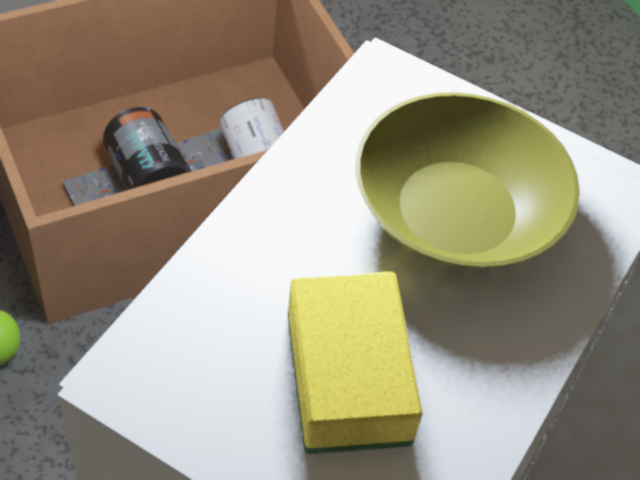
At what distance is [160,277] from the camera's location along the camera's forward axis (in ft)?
2.085

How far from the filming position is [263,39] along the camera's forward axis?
145.1 cm

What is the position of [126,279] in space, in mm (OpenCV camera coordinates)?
(-208, 42, 1214)

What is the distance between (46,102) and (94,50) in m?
0.092

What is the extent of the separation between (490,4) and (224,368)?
1.098 metres

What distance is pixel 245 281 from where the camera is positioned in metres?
0.639

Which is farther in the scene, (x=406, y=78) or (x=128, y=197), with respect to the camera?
(x=128, y=197)

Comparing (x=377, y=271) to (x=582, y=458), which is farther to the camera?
(x=582, y=458)

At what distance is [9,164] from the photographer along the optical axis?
1126 mm

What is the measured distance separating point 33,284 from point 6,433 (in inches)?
7.01

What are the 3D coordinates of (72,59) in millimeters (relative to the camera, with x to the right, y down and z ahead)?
(-292, -213, 1336)

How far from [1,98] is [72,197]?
5.97 inches

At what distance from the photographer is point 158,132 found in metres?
1.273

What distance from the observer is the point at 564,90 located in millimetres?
1494

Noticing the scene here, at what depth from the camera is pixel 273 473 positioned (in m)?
0.570

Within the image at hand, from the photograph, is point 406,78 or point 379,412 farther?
point 406,78

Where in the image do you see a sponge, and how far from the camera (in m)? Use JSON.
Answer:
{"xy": [352, 363], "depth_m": 0.572}

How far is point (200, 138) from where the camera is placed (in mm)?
1374
